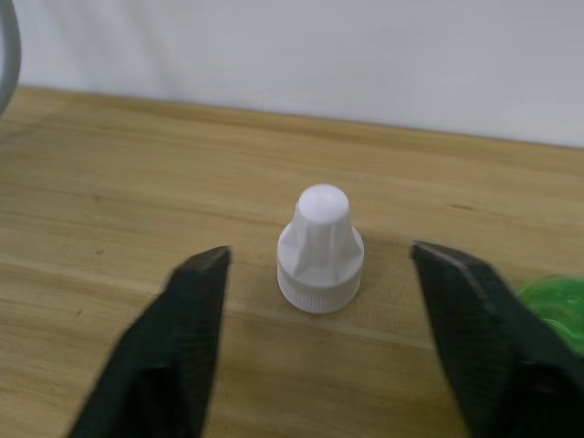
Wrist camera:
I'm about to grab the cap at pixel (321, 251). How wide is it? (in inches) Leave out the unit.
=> 1.0
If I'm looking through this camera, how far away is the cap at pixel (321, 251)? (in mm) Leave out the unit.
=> 92
